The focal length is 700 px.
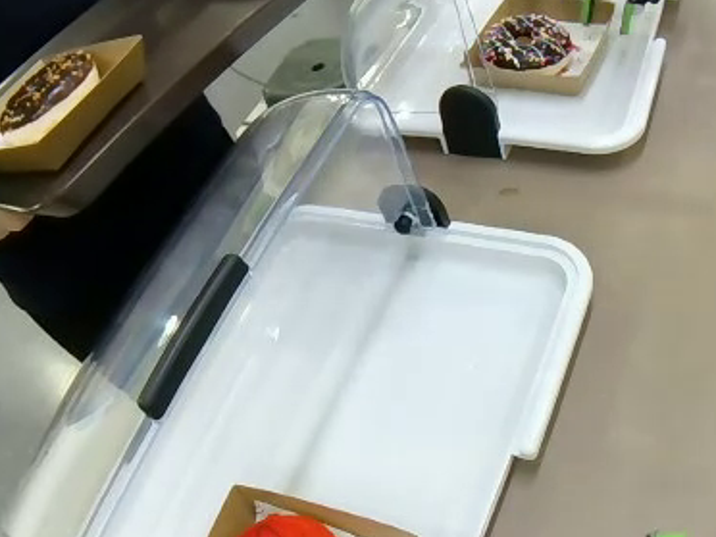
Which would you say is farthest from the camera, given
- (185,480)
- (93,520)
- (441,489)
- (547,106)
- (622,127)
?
(547,106)

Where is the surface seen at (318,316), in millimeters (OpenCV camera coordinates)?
(-33, 39, 574)

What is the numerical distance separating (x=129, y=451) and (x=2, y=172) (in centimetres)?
21.5

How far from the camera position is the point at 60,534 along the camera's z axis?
321mm

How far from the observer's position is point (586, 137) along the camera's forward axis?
1.913 feet

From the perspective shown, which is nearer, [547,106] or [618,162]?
[618,162]

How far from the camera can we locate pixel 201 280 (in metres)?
0.38

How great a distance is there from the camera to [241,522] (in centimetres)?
45.2

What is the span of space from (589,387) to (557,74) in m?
0.33

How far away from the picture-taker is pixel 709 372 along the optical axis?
44.2 cm

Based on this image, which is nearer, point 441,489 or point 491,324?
point 441,489

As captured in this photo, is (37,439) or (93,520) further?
(37,439)

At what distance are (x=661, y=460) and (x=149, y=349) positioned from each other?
32.7 cm

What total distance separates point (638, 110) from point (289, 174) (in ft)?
1.15

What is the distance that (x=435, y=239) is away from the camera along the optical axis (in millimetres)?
567

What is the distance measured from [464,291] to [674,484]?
8.72 inches

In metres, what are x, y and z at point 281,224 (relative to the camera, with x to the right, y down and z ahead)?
(-0.045, -0.026, 0.406)

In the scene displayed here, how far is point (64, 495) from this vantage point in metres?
0.34

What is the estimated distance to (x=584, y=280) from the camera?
492 mm

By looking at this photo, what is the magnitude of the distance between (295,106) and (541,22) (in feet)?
1.18

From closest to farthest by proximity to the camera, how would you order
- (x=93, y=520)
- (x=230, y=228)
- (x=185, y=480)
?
(x=93, y=520) → (x=230, y=228) → (x=185, y=480)

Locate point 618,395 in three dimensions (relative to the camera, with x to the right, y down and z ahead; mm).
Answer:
(180, 86, 453)

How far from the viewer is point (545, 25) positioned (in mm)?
690
